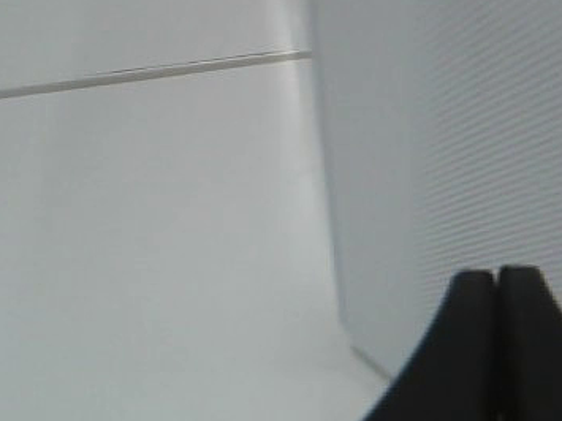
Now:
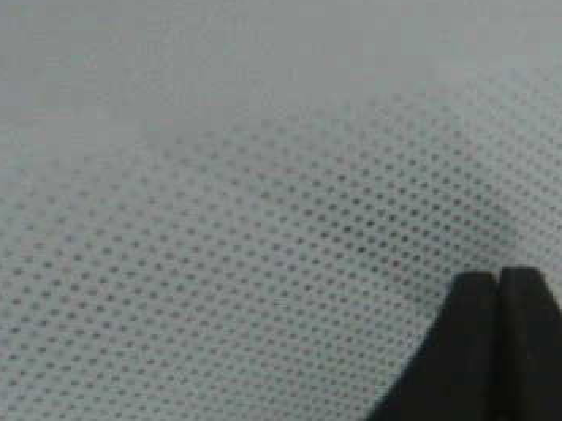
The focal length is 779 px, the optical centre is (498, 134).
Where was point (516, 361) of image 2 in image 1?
on the gripper
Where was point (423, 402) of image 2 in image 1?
on the gripper
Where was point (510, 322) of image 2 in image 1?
on the gripper
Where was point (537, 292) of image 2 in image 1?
on the gripper
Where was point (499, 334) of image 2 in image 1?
on the gripper
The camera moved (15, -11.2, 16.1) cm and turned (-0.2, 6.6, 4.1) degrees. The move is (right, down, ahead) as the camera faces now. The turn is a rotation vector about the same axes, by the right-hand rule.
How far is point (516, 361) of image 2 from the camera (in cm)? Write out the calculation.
Match in image 1: it moves with the camera, so can't triangulate
Estimated depth ≈ 9.1 cm
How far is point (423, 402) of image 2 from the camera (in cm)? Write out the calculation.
Match in image 1: it moves with the camera, so can't triangulate
Estimated depth ≈ 8.2 cm
